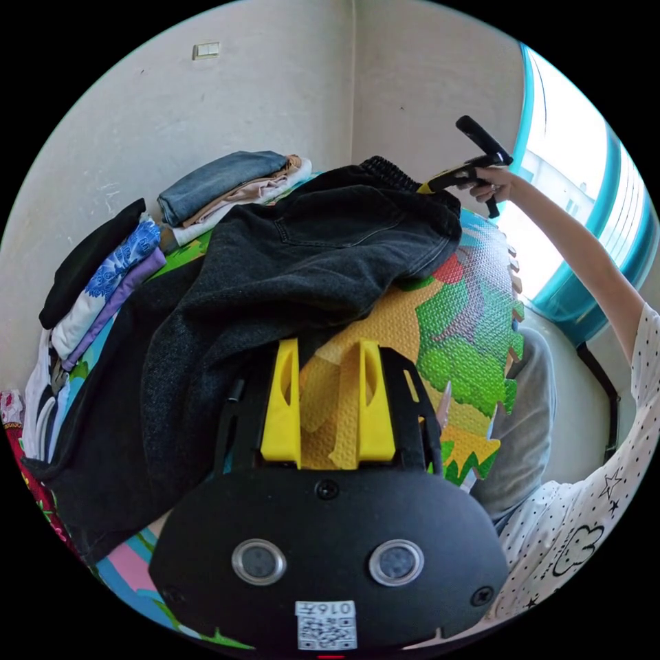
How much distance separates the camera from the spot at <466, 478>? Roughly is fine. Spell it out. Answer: six inches
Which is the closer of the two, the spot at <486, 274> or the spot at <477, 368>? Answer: the spot at <477, 368>
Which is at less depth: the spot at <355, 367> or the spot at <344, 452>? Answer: the spot at <344, 452>
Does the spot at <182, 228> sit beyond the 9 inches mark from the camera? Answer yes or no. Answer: yes
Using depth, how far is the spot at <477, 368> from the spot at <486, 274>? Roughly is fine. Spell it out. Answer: nine inches
